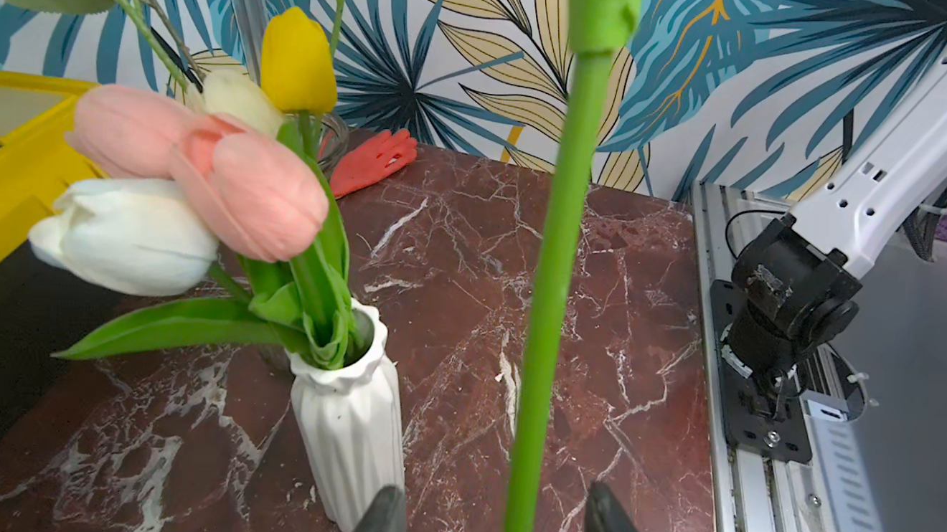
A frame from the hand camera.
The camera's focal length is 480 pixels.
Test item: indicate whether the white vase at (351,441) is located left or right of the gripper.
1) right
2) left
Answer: 2
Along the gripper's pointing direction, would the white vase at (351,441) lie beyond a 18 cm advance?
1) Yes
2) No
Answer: 2
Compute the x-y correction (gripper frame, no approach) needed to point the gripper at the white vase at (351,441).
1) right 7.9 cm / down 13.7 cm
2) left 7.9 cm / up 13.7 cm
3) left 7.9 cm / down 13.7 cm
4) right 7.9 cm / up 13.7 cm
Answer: 3
